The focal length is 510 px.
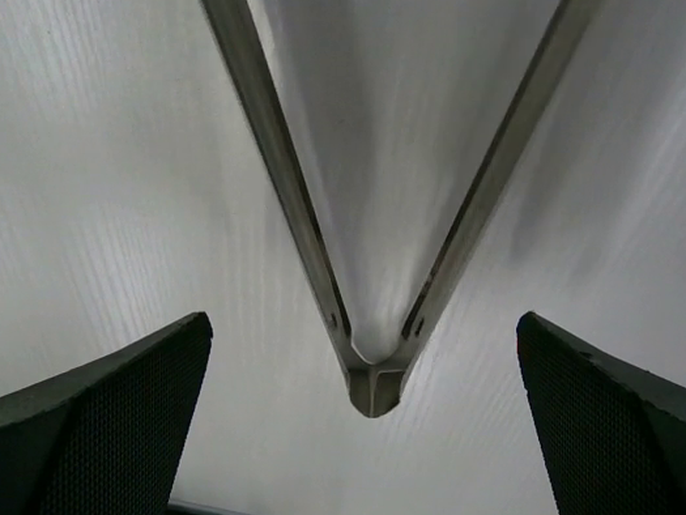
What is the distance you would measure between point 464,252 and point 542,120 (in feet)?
0.157

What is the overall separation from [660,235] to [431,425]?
12.5 centimetres

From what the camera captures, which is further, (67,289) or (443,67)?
(67,289)

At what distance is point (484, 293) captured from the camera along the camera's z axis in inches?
6.69

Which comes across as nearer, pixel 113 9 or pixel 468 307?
pixel 113 9

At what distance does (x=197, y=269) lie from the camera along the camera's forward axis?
186 mm

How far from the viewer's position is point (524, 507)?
256 mm

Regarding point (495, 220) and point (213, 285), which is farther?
point (213, 285)

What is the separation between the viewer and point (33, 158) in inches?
6.56

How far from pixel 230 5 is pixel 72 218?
0.099 m

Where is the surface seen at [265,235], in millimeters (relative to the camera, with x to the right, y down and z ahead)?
(-25, -7, 170)

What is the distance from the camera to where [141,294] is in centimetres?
20.0

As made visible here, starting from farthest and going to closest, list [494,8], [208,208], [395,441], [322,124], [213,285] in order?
1. [395,441]
2. [213,285]
3. [208,208]
4. [322,124]
5. [494,8]

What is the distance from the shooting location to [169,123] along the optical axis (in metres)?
0.150

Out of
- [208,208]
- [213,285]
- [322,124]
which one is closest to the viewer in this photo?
[322,124]

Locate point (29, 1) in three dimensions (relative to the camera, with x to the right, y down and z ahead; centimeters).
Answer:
(-8.1, -6.6, 13.4)

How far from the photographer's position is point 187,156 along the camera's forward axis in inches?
6.14

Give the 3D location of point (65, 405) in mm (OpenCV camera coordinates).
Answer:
(-44, 23, 83)

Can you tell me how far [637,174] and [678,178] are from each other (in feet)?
0.037

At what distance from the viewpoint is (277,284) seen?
7.23 inches

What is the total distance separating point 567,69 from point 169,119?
0.109 m

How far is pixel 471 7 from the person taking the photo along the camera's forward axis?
0.116 meters

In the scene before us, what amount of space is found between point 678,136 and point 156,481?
151 mm
